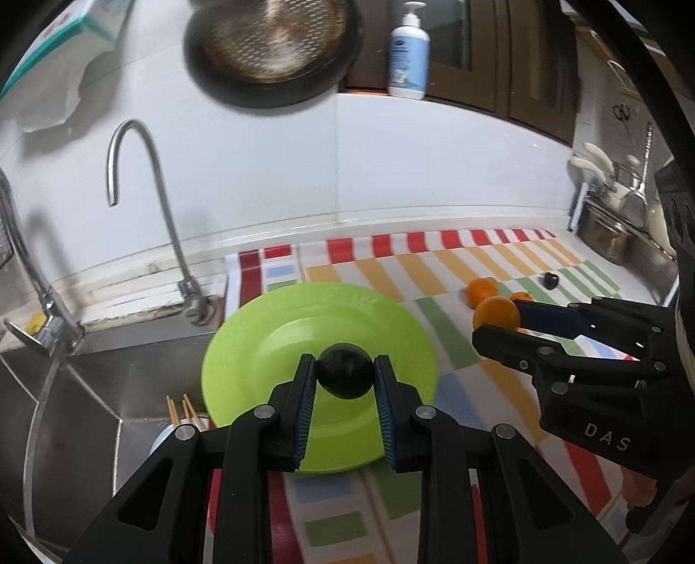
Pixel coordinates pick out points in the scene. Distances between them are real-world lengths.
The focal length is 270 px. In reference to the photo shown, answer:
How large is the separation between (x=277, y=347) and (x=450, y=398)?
0.578 feet

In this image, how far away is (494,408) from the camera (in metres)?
0.204

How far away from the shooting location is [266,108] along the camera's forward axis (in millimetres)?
273

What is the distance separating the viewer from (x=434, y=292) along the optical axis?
0.344 meters

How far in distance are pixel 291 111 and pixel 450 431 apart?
37.3 centimetres

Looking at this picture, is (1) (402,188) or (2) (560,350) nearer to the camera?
(2) (560,350)

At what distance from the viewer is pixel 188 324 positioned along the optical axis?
31.7cm

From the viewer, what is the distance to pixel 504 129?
0.370 meters

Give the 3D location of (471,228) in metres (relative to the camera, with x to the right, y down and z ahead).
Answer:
(0.251, -0.130, 0.473)

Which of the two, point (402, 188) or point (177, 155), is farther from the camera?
point (402, 188)

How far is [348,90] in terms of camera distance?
1.102ft

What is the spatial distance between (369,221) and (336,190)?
76 millimetres

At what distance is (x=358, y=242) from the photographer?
41.5 cm

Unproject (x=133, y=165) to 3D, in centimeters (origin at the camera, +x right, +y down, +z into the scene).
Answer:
(-29.4, -18.0, 25.2)

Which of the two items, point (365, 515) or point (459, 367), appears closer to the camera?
point (365, 515)

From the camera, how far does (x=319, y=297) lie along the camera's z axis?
0.310m

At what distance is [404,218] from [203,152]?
33.2cm
